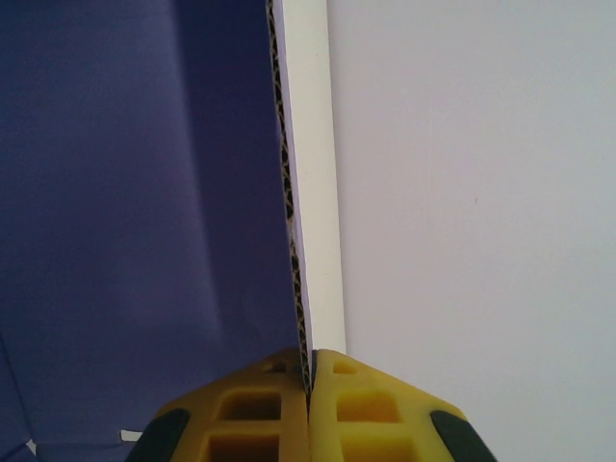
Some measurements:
The spot at (x=357, y=20) has a depth from the camera of 442 mm.
The camera sees the spot at (x=577, y=239) at a depth of 423 mm.
Of the two, the spot at (x=354, y=228) and the spot at (x=582, y=133), the farther is the spot at (x=354, y=228).
